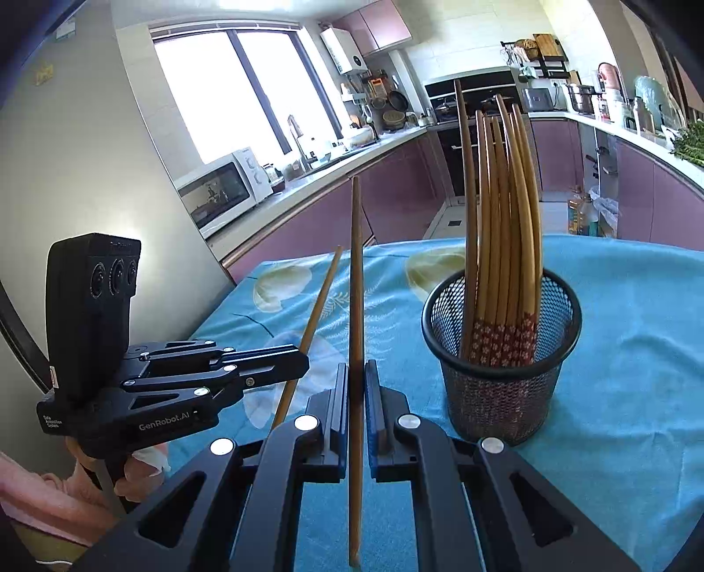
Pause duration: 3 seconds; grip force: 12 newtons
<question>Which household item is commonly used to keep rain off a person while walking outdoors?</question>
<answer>An umbrella</answer>
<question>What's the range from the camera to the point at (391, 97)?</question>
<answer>2.10 meters</answer>
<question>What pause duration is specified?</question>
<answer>The specified pause duration is 3 seconds.</answer>
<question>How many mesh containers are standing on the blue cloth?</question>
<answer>There is one mesh container on the blue cloth.</answer>
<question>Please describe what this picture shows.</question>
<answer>The picture shows a kitchen with a blue cloth in the foreground, where a gripper holds a chopstick upright beside a mesh container of chopsticks while a second gripper holds another chopstick on the left.</answer>
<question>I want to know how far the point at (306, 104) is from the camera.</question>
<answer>1.73 meters</answer>
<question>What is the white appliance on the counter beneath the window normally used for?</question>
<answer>It is a microwave, which is normally used for heating food.</answer>
